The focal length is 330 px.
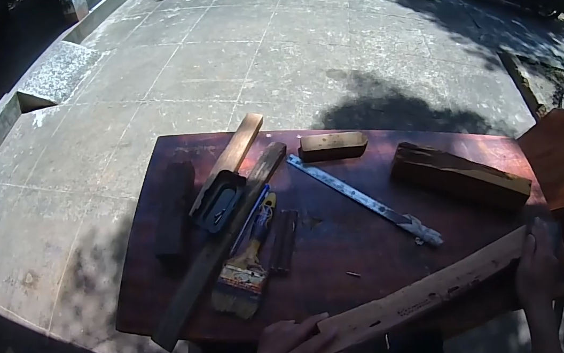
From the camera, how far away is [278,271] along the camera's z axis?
0.46 metres

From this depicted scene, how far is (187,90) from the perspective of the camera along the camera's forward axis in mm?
2027

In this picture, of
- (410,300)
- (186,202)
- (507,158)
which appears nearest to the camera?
(410,300)

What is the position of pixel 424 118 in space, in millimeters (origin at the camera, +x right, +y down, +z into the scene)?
(864, -366, 1858)

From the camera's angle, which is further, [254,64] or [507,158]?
[254,64]

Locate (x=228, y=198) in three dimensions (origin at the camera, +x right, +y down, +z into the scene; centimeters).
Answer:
(-8.8, 3.5, 52.9)

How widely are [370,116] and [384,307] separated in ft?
5.30

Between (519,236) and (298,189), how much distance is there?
39.8 centimetres

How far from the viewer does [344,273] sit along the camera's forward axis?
47.2 cm

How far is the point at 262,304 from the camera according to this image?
446 millimetres

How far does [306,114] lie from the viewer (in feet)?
6.25

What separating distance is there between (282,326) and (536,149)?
1334 mm

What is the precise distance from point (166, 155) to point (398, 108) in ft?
5.44

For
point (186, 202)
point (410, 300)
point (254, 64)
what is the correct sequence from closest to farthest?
point (410, 300) → point (186, 202) → point (254, 64)

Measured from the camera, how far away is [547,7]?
3176mm

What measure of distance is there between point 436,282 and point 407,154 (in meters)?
0.23

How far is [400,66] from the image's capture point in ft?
7.38

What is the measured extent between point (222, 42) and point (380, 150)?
2202 millimetres

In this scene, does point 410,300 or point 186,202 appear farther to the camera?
point 186,202

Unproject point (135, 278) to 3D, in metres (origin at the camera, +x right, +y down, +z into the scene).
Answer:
(-0.228, 0.150, 0.450)

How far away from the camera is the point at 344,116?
187.8 centimetres

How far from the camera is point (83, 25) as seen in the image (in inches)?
105.21
